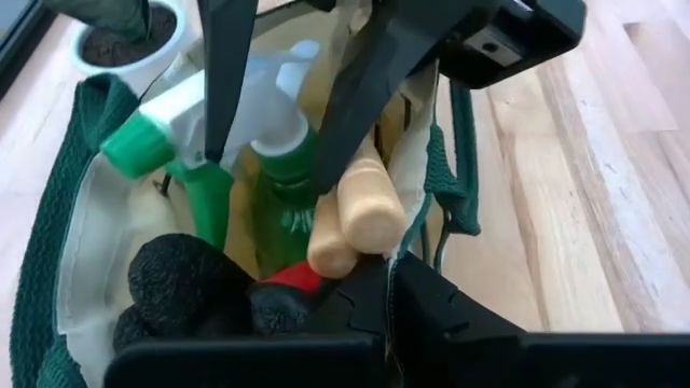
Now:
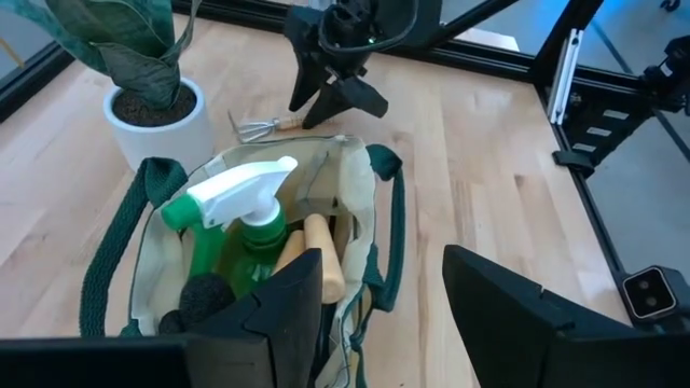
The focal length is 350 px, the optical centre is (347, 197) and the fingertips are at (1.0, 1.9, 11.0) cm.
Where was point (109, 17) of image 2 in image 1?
out of view
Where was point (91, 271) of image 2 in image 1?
[26, 267]
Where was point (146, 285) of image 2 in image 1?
[93, 272]
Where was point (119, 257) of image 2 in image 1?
[64, 238]
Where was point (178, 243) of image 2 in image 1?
[159, 199]
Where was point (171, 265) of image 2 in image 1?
[147, 234]
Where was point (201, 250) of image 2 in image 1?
[196, 204]
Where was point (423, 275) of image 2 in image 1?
[516, 181]
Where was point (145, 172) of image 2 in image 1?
[79, 103]
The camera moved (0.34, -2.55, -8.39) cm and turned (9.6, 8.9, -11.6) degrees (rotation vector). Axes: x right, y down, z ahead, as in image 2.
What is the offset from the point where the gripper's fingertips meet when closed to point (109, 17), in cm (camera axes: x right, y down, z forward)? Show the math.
Same point in image 1: out of view, so can't triangulate
Estimated depth ≈ 24.4 cm
Right of the camera ≈ -16.9 cm
Down from the camera ≈ -12.7 cm
From the fingertips = (right, down, depth) - fingertips = (-16.9, -12.7, 24.4) - (1.0, 1.9, 11.0) = (-17.9, -14.6, 13.4) cm
Would the fingertips close on that exact spot? no
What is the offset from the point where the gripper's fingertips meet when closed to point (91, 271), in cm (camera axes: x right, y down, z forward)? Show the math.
Same point in image 1: (26, 267)
Lens distortion: small
With the camera's turn undone = (26, 267) rotated by (-9.6, -8.9, 11.6) degrees = (-124, 261)
Parallax in x = -124 - 91 = -215 px
Pixels from centre = -124 - 347 = -471 px
Depth = (focal length · move right - pixels from centre · move ahead) / parallax = (350 · 0.34 - (-471) · (-8.39)) / (-215) = (119 - 3951.69) / (-215) = -3832.69 / (-215) = 17.8 cm
Right of the camera ≈ -13.2 cm
Down from the camera ≈ 3.8 cm
From the fingertips = (right, down, depth) - fingertips = (-13.2, 3.8, 17.8) - (1.0, 1.9, 11.0) = (-14.2, 1.9, 6.8) cm
Would the fingertips close on that exact spot? no
